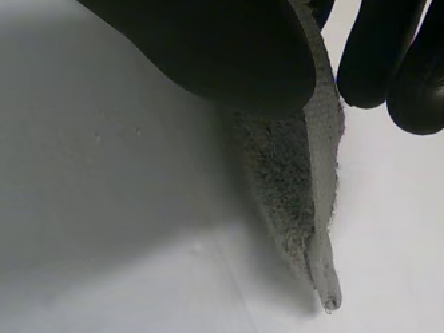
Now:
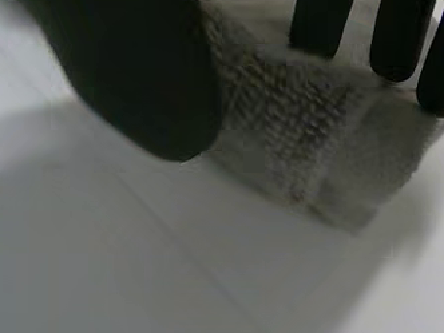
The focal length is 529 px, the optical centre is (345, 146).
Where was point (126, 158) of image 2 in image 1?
[234, 250]
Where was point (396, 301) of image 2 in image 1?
out of view
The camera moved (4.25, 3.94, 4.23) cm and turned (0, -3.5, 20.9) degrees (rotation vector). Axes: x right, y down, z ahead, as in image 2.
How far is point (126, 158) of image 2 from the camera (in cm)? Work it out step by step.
In image 1: (234, 250)
Lens distortion: small
Without the rotation = (234, 250) rotated by (0, 3.5, -20.9) degrees = (310, 276)
Shift in x = 310 - 126 = 184 px
Pixels from centre = 310 - 345 = -35 px
Depth = (focal length * move right - pixels from centre * move ahead) / shift = (529 * 4.25 - (-35) * 4.23) / 184 = (2248.25 - (-148.05)) / 184 = 2396.3 / 184 = 13.0 cm
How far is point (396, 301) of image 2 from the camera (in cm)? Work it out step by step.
In image 1: out of view, so can't triangulate
Estimated depth ≈ 15.5 cm
